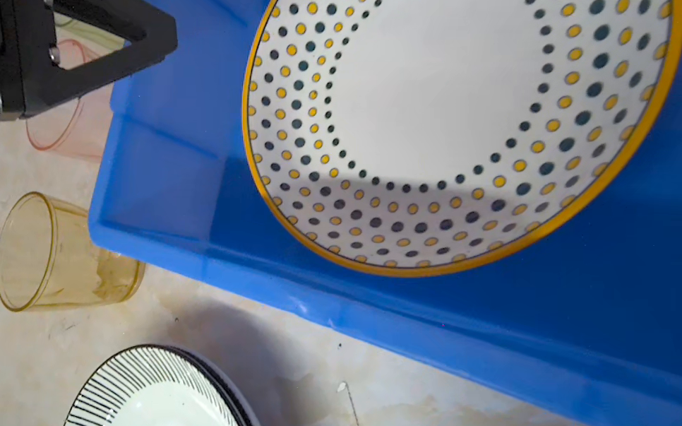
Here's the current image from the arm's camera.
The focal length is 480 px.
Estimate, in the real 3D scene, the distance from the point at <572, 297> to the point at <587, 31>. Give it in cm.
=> Approximately 11.0 centimetres.
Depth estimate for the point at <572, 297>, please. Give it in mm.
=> Somewhere near 232 millimetres.
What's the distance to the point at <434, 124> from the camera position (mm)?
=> Approximately 266 millimetres.
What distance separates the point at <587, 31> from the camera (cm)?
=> The point at <587, 31> sits about 23.8 centimetres away.
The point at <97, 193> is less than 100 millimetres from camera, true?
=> No
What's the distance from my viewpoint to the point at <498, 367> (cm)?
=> 15.2 centimetres, roughly.
